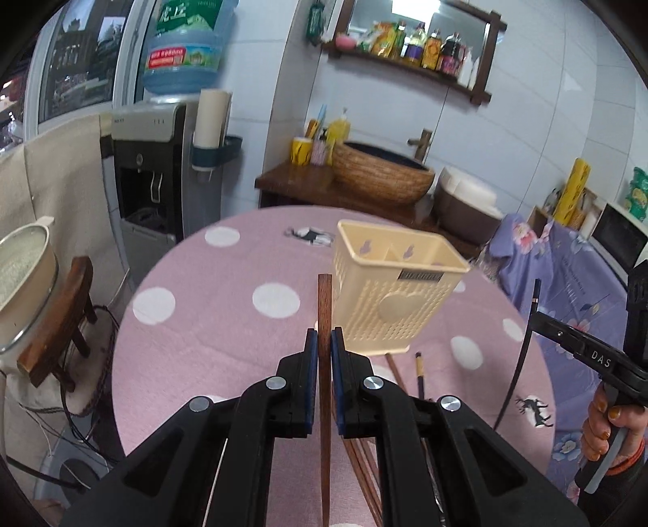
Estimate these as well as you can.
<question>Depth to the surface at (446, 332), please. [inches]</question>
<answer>about 14.6 in</answer>
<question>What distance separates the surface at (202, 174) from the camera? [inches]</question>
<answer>about 24.6 in</answer>
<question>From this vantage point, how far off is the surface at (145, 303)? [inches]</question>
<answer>about 11.3 in</answer>
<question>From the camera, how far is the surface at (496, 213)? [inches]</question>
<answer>about 24.5 in</answer>
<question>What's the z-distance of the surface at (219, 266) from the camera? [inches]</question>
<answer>about 15.1 in</answer>
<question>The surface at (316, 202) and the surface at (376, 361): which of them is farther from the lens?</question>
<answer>the surface at (316, 202)</answer>
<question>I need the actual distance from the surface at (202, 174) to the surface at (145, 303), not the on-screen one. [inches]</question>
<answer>about 19.0 in</answer>
